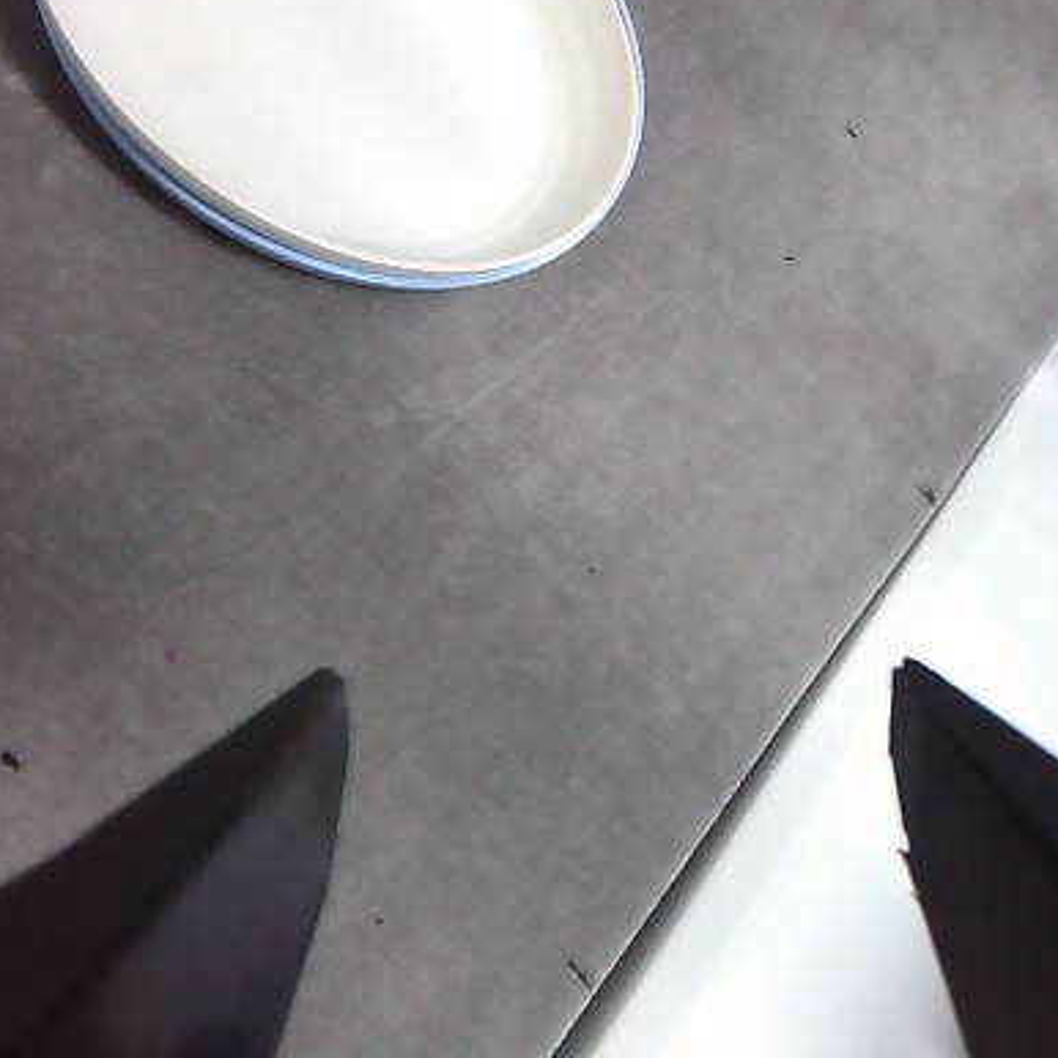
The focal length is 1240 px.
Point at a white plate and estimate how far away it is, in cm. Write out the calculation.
Position in the image: (333, 4)
Edges: (45, 13), (626, 13)
Apparent size = 626 − 45 = 581 px
True size ≈ 19.7 cm
Distance from the camera = focal length × true size ÷ apparent size = 1240 × 19.7 ÷ 581 = 42.0 cm
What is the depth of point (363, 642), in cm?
34.8
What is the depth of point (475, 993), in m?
0.33
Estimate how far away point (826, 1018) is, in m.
0.38
